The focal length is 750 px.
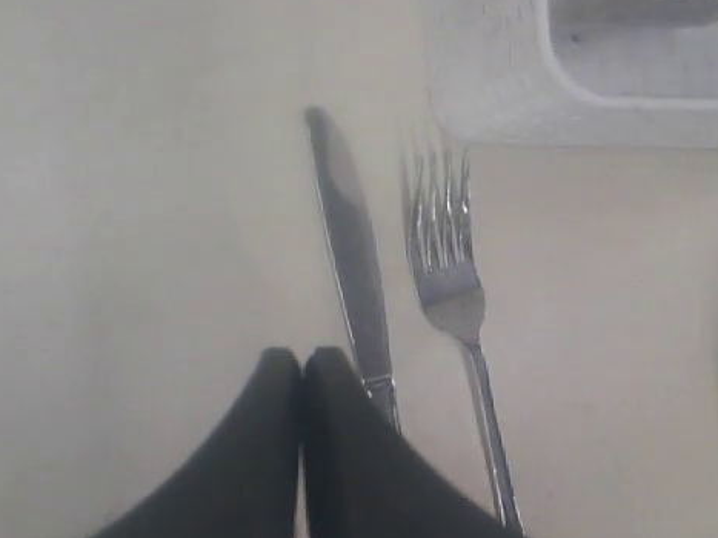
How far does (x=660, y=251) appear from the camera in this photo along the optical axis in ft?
1.015

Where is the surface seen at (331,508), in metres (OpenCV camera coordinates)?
(-0.003, 0.022, 0.073)

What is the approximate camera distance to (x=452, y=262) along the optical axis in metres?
0.282

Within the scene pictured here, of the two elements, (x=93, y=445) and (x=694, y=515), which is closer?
(x=93, y=445)

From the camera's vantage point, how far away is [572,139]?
27.0cm

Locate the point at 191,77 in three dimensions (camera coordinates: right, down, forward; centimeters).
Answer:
(-5.8, -6.6, 25.4)

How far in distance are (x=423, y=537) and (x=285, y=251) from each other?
0.659 feet

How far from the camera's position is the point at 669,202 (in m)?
0.312

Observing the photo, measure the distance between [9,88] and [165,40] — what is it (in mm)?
53

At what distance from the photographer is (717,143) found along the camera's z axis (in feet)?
0.989

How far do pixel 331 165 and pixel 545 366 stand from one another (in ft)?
0.360

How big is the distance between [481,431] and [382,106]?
12.3 centimetres

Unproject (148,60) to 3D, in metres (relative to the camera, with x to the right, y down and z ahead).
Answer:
(-0.072, -0.071, 0.250)

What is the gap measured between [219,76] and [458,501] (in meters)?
0.211

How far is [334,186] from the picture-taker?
0.269 m

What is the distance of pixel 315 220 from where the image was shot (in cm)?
26.6

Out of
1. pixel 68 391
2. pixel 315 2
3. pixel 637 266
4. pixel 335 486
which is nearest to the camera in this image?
pixel 335 486

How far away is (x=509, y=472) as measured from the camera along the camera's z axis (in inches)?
11.19

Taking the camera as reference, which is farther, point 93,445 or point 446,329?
point 446,329

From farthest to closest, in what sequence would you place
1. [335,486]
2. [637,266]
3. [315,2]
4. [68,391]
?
1. [637,266]
2. [315,2]
3. [68,391]
4. [335,486]

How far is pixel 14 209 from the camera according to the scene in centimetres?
23.4

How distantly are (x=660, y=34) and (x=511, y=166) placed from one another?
0.291 ft
